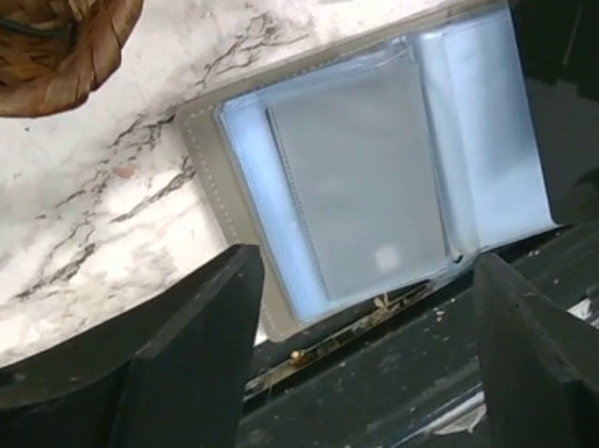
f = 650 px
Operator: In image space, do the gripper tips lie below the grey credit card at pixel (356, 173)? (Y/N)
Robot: Y.
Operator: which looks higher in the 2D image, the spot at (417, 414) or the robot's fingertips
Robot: The robot's fingertips.
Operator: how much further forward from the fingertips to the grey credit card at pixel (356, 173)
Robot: 0.072 metres.
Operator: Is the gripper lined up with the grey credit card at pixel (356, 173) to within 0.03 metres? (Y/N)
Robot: N.
